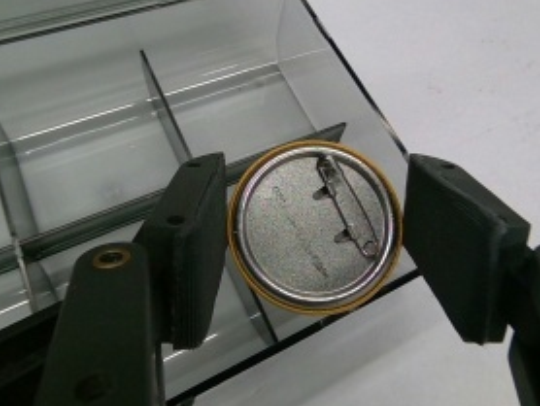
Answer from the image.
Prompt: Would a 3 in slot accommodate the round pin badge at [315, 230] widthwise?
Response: yes

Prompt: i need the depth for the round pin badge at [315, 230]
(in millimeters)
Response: 98 mm

